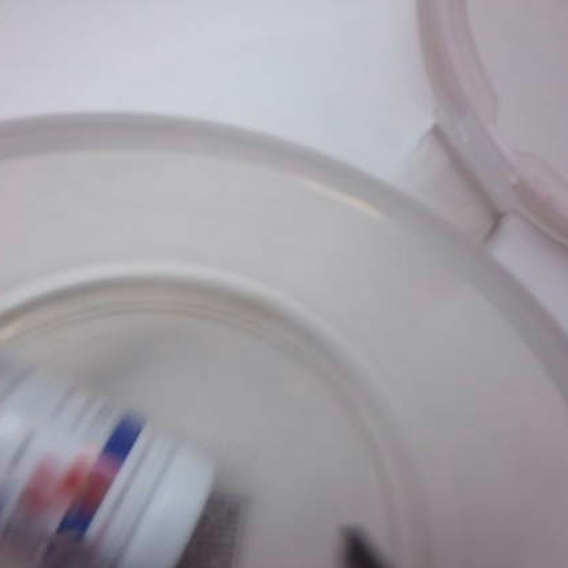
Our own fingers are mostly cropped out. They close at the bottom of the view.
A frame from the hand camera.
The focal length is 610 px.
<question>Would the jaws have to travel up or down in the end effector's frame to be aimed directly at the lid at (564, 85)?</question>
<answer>The gripper should go up.</answer>
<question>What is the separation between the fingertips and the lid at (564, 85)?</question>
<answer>Around 167 millimeters, I'd say.</answer>
